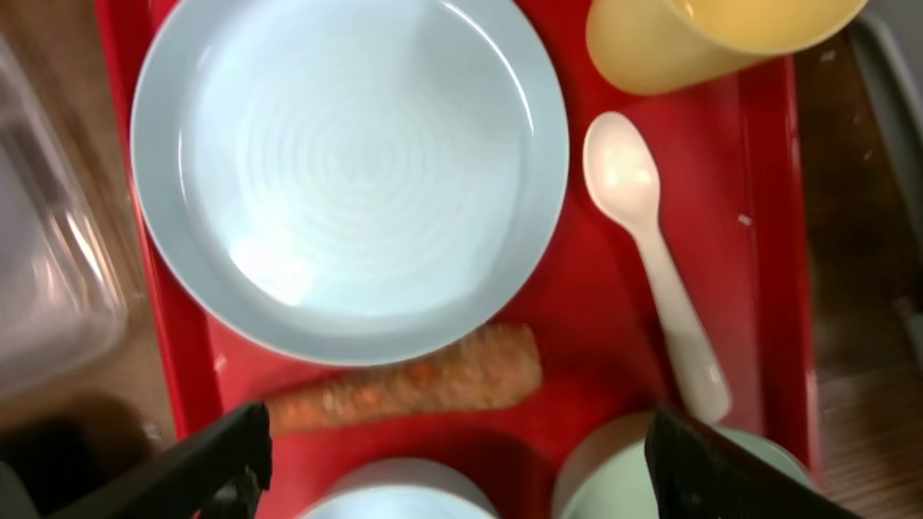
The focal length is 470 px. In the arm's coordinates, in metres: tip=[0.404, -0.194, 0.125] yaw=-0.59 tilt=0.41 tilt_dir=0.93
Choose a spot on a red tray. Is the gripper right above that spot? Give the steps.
Red tray: pixel (718, 129)
Spot straight below the gripper: (455, 329)
Offset right in the image ≈ 0.126 m
Offset up in the image ≈ 0.093 m
Image right, in the arm's axes = (cos(yaw), sin(yaw)) = (cos(-0.59), sin(-0.59)) = (0.831, -0.556)
Image up, in the arm's axes = (-sin(yaw), cos(yaw)) = (0.556, 0.831)
Move = offset right · image right + offset up · image up = 0.126 · (0.831, -0.556) + 0.093 · (0.556, 0.831) = (0.156, 0.007) m
New position = tip + move = (0.404, -0.194) + (0.156, 0.007) = (0.560, -0.187) m
Length of the move = √(0.156² + 0.007²) = 0.156 m
Lined up (within 0.02 m)? 0.156 ≥ 0.02, so no
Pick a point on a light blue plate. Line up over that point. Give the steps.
Light blue plate: pixel (351, 121)
Spot straight below the gripper: (455, 329)
Offset right in the image ≈ -0.049 m
Offset up in the image ≈ 0.093 m
Image right, in the arm's axes = (cos(yaw), sin(yaw)) = (cos(-0.59), sin(-0.59)) = (0.831, -0.556)
Image up, in the arm's axes = (-sin(yaw), cos(yaw)) = (0.556, 0.831)
Move = offset right · image right + offset up · image up = -0.049 · (0.831, -0.556) + 0.093 · (0.556, 0.831) = (0.011, 0.105) m
New position = tip + move = (0.404, -0.194) + (0.011, 0.105) = (0.415, -0.089) m
Length of the move = √(0.011² + 0.105²) = 0.106 m
Already lined up (within 0.02 m)? 0.106 ≥ 0.02, so no
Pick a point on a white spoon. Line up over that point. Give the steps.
White spoon: pixel (620, 167)
Spot straight below the gripper: (455, 329)
Offset right in the image ≈ 0.076 m
Offset up in the image ≈ 0.072 m
Image right, in the arm's axes = (cos(yaw), sin(yaw)) = (cos(-0.59), sin(-0.59)) = (0.831, -0.556)
Image up, in the arm's axes = (-sin(yaw), cos(yaw)) = (0.556, 0.831)
Move = offset right · image right + offset up · image up = 0.076 · (0.831, -0.556) + 0.072 · (0.556, 0.831) = (0.103, 0.018) m
New position = tip + move = (0.404, -0.194) + (0.103, 0.018) = (0.507, -0.176) m
Length of the move = √(0.103² + 0.018²) = 0.105 m
Already lined up (within 0.02 m)? 0.105 ≥ 0.02, so no
